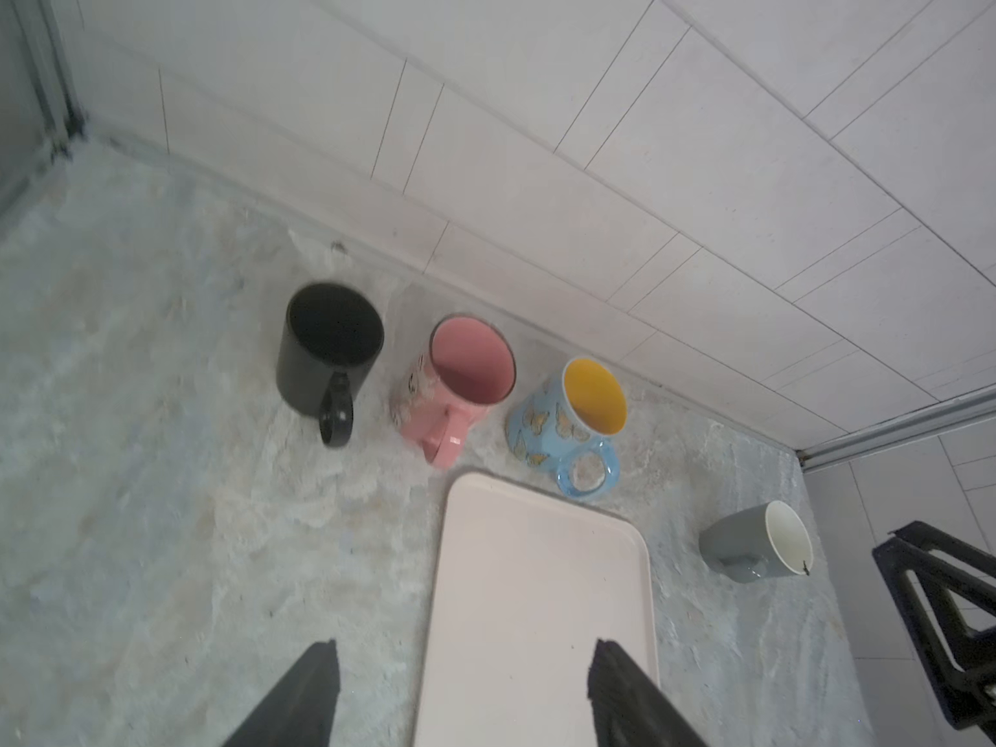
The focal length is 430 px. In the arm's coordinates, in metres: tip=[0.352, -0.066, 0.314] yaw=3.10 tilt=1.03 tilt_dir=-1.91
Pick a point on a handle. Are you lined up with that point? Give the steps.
Handle: at (599, 448)
Going straight down, the gripper lands at: (283, 667)
Error right in the image ≈ 0.256 m
Error up in the image ≈ 0.178 m
Image right, in the arm's axes = (cos(yaw), sin(yaw)) = (cos(3.10), sin(3.10)) = (-0.999, 0.042)
Image up, in the arm's axes = (-sin(yaw), cos(yaw)) = (-0.042, -0.999)
Move = error right * image right + error up * image up = 0.256 * (-0.999, 0.042) + 0.178 * (-0.042, -0.999) = (-0.263, -0.167) m
New position = tip + move = (0.352, -0.066) + (-0.263, -0.167) = (0.089, -0.233) m
Distance to move = sqrt((-0.263)^2 + (-0.167)^2) = 0.312 m
Lined up (within 0.02 m)? 0.312 >= 0.02, so no
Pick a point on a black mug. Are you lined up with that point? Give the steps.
Black mug: at (332, 327)
Going straight down, the gripper lands at: (283, 667)
Error right in the image ≈ -0.012 m, after correcting for the viewing angle (in raw pixels, the point is right of the landing spot)
Error up in the image ≈ 0.261 m
Image right, in the arm's axes = (cos(yaw), sin(yaw)) = (cos(3.10), sin(3.10)) = (-0.999, 0.042)
Image up, in the arm's axes = (-sin(yaw), cos(yaw)) = (-0.042, -0.999)
Move = error right * image right + error up * image up = -0.012 * (-0.999, 0.042) + 0.261 * (-0.042, -0.999) = (0.001, -0.261) m
New position = tip + move = (0.352, -0.066) + (0.001, -0.261) = (0.353, -0.327) m
Distance to move = sqrt(0.001^2 + (-0.261)^2) = 0.261 m
Lined up (within 0.02 m)? 0.261 >= 0.02, so no
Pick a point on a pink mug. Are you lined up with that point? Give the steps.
Pink mug: at (475, 346)
Going straight down, the gripper lands at: (283, 667)
Error right in the image ≈ 0.116 m
Error up in the image ≈ 0.252 m
Image right, in the arm's axes = (cos(yaw), sin(yaw)) = (cos(3.10), sin(3.10)) = (-0.999, 0.042)
Image up, in the arm's axes = (-sin(yaw), cos(yaw)) = (-0.042, -0.999)
Move = error right * image right + error up * image up = 0.116 * (-0.999, 0.042) + 0.252 * (-0.042, -0.999) = (-0.126, -0.247) m
New position = tip + move = (0.352, -0.066) + (-0.126, -0.247) = (0.226, -0.313) m
Distance to move = sqrt((-0.126)^2 + (-0.247)^2) = 0.277 m
Lined up (within 0.02 m)? 0.277 >= 0.02, so no
